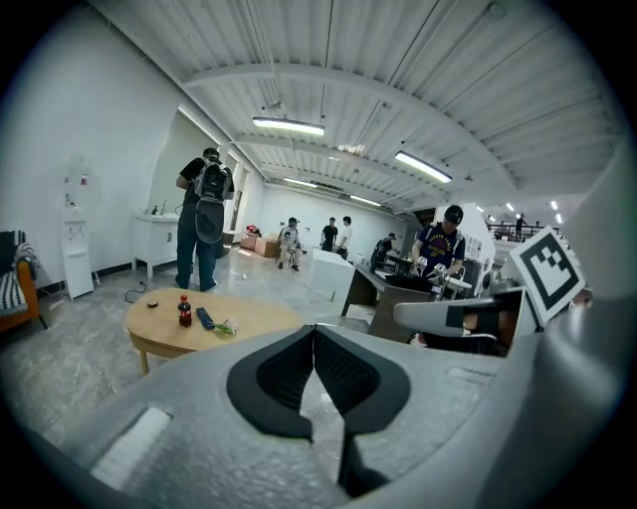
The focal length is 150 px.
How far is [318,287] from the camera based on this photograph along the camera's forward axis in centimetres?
268.9

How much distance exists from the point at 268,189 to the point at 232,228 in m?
1.889

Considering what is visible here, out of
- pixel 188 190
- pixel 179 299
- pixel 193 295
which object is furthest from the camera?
pixel 188 190

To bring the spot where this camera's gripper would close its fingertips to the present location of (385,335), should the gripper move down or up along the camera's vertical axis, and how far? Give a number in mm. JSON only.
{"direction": "down", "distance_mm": 692}

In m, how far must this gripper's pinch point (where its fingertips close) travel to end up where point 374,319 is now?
1.276

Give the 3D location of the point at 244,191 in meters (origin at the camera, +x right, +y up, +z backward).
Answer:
(-2.404, 2.107, -4.675)

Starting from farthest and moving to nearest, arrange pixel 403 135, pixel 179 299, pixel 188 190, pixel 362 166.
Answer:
pixel 362 166, pixel 403 135, pixel 188 190, pixel 179 299

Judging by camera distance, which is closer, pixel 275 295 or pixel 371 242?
pixel 275 295

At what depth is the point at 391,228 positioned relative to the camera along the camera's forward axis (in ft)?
16.894

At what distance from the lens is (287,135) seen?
280.1 centimetres

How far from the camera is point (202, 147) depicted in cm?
227.6

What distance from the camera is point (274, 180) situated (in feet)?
16.887

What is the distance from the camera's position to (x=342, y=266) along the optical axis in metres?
2.620

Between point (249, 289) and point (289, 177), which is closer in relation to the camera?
point (249, 289)

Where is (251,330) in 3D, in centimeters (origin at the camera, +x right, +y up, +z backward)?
(-33.2, -40.9, -70.5)

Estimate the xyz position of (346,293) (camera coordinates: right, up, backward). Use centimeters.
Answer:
(59.4, -76.1, -270.1)

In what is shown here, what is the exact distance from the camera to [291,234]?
371.3 centimetres

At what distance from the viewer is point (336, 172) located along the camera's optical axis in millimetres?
4276

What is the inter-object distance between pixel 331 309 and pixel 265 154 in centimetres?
454.9

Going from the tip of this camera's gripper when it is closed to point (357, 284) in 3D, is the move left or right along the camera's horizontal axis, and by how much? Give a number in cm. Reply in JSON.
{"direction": "right", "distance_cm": 54.5}

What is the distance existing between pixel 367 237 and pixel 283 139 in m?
4.020

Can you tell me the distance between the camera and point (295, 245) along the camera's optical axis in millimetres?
3723

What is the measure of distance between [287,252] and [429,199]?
4418 mm

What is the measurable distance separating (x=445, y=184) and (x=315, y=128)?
10.778ft

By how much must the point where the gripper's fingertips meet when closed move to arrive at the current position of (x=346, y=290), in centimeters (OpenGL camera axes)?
(58.2, -64.9, -258.3)

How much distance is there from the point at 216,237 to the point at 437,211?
5382mm

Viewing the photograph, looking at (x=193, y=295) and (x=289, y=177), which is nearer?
(x=193, y=295)
